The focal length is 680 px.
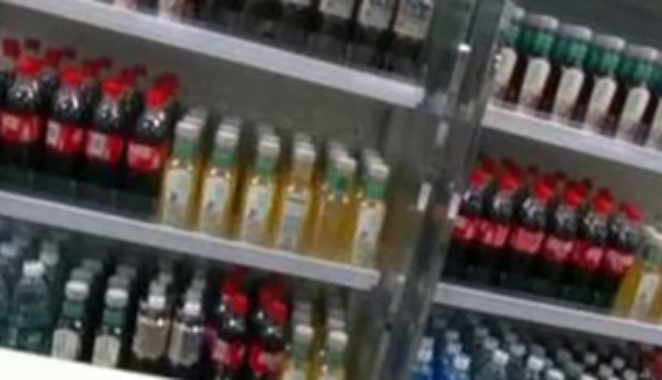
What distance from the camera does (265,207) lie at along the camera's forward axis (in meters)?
1.280

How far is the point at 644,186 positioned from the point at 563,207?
1.505 ft

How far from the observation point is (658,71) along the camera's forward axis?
1366 mm

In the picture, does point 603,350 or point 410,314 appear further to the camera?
point 603,350

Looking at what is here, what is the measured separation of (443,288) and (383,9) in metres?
0.538

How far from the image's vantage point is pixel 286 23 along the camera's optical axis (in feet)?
4.170

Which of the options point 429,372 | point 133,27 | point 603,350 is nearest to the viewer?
point 133,27

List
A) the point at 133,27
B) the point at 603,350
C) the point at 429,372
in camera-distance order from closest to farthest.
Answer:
the point at 133,27, the point at 429,372, the point at 603,350

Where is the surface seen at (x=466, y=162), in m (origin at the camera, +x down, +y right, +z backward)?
(-0.048, 0.241, -1.203)

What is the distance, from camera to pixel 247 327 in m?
1.324

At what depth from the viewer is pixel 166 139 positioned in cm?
126.3

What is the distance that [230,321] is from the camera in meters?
1.291

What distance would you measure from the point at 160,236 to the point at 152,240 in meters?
0.017

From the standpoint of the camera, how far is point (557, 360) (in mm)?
1520

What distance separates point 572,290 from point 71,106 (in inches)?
40.49

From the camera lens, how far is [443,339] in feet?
4.927

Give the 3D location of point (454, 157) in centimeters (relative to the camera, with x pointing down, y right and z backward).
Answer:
(-5.5, 21.7, -119.2)

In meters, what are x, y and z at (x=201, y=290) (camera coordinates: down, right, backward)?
(0.206, -0.261, -1.395)

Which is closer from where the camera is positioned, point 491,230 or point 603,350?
point 491,230

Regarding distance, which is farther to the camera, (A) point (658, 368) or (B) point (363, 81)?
(A) point (658, 368)

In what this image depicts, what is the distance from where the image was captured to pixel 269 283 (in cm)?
142.1

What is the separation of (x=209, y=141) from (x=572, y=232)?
0.738m

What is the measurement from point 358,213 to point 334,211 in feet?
0.156
